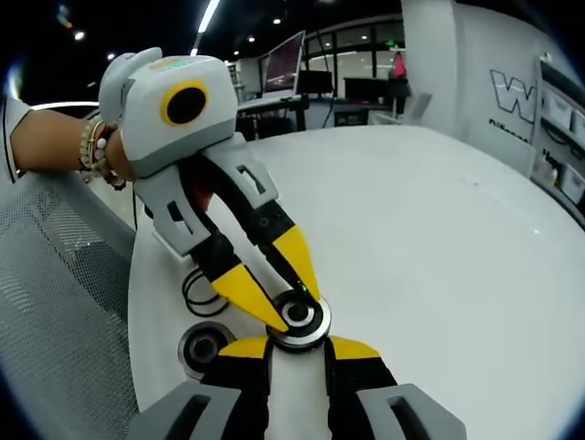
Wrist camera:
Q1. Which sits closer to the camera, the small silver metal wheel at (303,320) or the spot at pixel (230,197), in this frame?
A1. The small silver metal wheel at (303,320)

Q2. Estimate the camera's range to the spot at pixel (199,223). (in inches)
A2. 4.4 in

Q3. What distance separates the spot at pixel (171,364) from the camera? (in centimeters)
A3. 10.4 cm

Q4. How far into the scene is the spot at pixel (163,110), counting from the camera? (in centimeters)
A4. 7.9 cm

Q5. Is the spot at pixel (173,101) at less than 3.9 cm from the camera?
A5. No

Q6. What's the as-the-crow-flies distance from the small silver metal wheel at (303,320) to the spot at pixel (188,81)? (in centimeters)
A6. 14.9 cm

